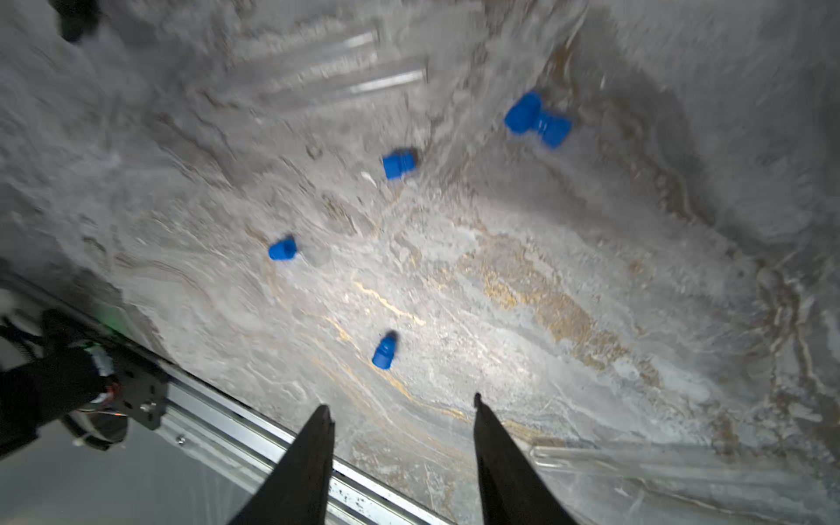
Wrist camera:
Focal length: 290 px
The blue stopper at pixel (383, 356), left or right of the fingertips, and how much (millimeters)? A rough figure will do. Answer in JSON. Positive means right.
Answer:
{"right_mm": -21}
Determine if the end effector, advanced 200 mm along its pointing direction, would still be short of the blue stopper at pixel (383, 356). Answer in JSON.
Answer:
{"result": false}
